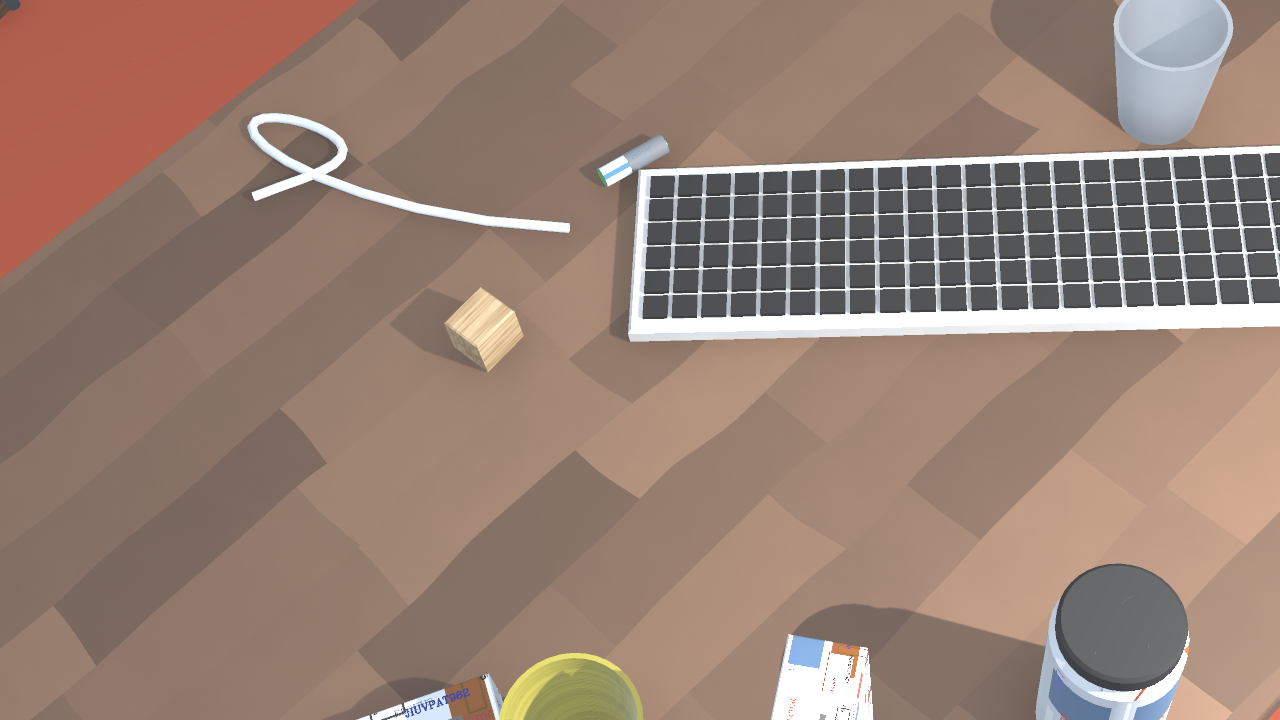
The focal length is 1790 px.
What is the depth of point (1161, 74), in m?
1.110
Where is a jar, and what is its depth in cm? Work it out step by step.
Pixel: (1113, 647)
Edge pixels: (1046, 642), (1188, 642)
Apparent size = 1188 - 1046 = 142 px
True size: about 6.8 cm
Distance = focal length * true size / apparent size = 1790 * 6.8 / 142 = 85.7 cm
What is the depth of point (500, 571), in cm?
109.8
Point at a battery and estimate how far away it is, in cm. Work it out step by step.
Pixel: (633, 160)
Edge pixels: (600, 178), (666, 142)
Apparent size = sqrt((666 - 600)^2 + (178 - 142)^2) = 75 px
True size: about 5.2 cm
Distance = focal length * true size / apparent size = 1790 * 5.2 / 75 = 124.1 cm
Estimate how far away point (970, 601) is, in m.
1.047
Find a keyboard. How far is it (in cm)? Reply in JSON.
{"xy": [959, 245], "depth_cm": 115.0}
